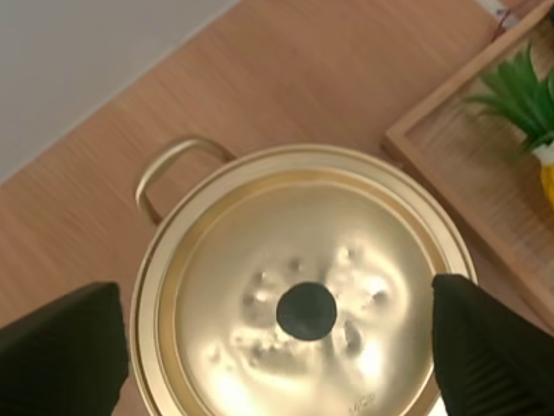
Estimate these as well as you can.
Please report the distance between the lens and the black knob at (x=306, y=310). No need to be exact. 24 cm
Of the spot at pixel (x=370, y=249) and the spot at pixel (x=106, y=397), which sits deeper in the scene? the spot at pixel (x=370, y=249)
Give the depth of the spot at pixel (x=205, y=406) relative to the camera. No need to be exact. 27 cm
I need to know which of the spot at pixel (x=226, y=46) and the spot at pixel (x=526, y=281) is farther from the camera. the spot at pixel (x=226, y=46)
